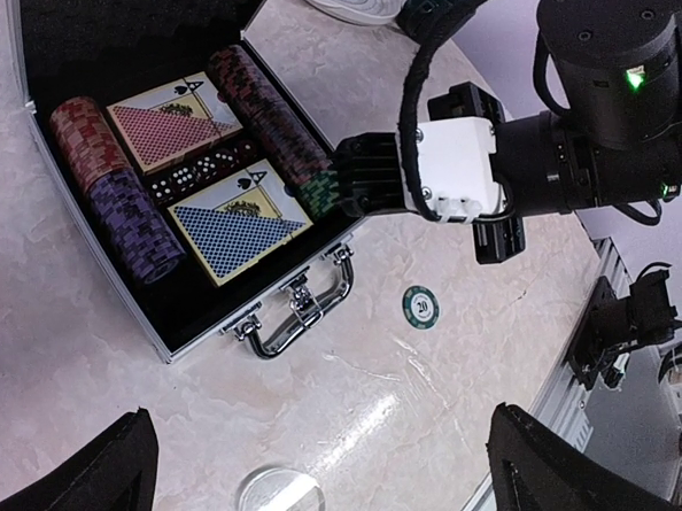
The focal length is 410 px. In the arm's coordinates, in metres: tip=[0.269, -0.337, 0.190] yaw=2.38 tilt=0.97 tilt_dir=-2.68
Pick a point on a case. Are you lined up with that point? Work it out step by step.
Case: pixel (106, 29)
Where the gripper would land, going straight down: (201, 419)
Gap right in the picture ≈ -0.110 m
Gap up in the picture ≈ 0.237 m
Picture right, in the arm's axes = (cos(yaw), sin(yaw)) = (cos(2.38), sin(2.38)) = (-0.724, 0.690)
Picture up, in the arm's axes = (-sin(yaw), cos(yaw)) = (-0.690, -0.724)
Move = gap right × picture right + gap up × picture up = -0.110 × (-0.724, 0.690) + 0.237 × (-0.690, -0.724) = (-0.084, -0.247) m
New position = tip + move = (0.269, -0.337) + (-0.084, -0.247) = (0.185, -0.584) m
Length of the move = √((-0.084)² + (-0.247)²) = 0.261 m
Lined up (within 0.02 m)? 0.261 ≥ 0.02, so no
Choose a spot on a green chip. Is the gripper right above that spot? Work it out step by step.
Green chip: pixel (420, 304)
Where the gripper would land, going straight down: (201, 419)
Gap right in the picture ≈ 0.188 m
Gap up in the picture ≈ 0.097 m
Picture right, in the arm's axes = (cos(yaw), sin(yaw)) = (cos(2.38), sin(2.38)) = (-0.724, 0.690)
Picture up, in the arm's axes = (-sin(yaw), cos(yaw)) = (-0.690, -0.724)
Move = gap right × picture right + gap up × picture up = 0.188 × (-0.724, 0.690) + 0.097 × (-0.690, -0.724) = (-0.203, 0.059) m
New position = tip + move = (0.269, -0.337) + (-0.203, 0.059) = (0.066, -0.278) m
Length of the move = √((-0.203)² + 0.059²) = 0.211 m
Lined up (within 0.02 m)? 0.211 ≥ 0.02, so no
